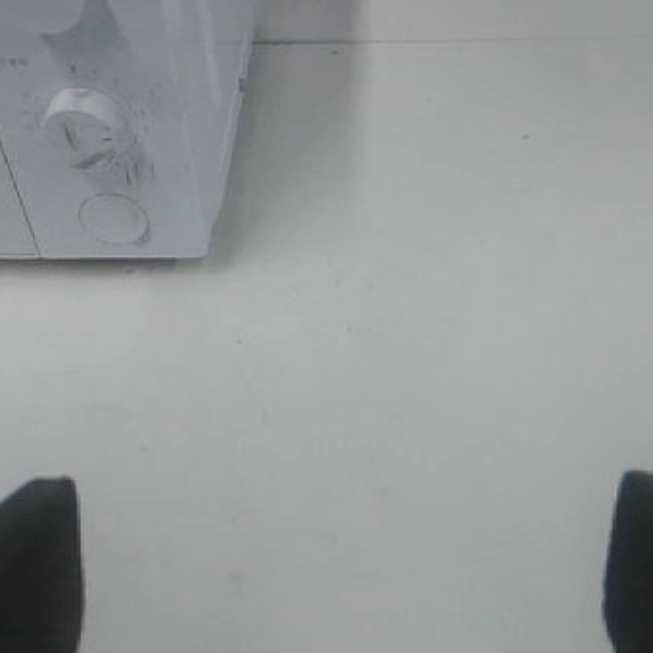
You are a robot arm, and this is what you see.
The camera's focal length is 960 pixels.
Measured left/right from the fingertips, the round button at x=114, y=217 sits 4 inches left.
For the fingertips to be even with the round button at x=114, y=217, the arm must advance 15 inches.
